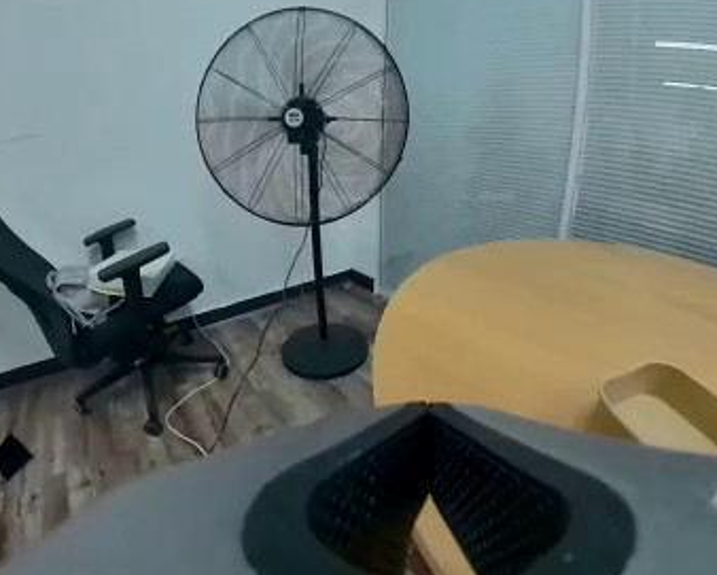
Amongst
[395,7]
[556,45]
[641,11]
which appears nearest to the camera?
[641,11]

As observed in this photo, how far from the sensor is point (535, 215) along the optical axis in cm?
108.4

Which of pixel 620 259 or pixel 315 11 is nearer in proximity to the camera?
pixel 620 259

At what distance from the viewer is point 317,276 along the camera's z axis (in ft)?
4.433

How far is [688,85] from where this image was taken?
51.5cm

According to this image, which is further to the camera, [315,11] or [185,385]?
[185,385]

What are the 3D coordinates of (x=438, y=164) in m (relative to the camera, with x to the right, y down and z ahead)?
(0.359, -0.572, 1.378)

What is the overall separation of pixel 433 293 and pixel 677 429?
1.191 ft

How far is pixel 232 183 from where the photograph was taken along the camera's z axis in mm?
1078

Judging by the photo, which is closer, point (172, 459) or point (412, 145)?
point (172, 459)

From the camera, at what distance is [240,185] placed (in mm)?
1090

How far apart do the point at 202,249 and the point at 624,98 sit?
1865 millimetres

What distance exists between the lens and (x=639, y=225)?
78.7 cm

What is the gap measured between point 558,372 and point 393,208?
4.917 feet

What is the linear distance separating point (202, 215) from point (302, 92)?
0.802m

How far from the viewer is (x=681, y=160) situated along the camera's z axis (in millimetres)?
613

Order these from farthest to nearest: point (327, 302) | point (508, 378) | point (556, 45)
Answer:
point (327, 302)
point (556, 45)
point (508, 378)

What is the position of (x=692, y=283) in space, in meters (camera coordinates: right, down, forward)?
(0.685, 0.014, 0.449)

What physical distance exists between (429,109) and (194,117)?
1.080 metres

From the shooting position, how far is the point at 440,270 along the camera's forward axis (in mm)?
580

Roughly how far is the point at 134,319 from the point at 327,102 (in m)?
0.966

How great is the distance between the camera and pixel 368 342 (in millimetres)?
1529

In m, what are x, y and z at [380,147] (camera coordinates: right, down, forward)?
(0.067, -0.490, 1.054)
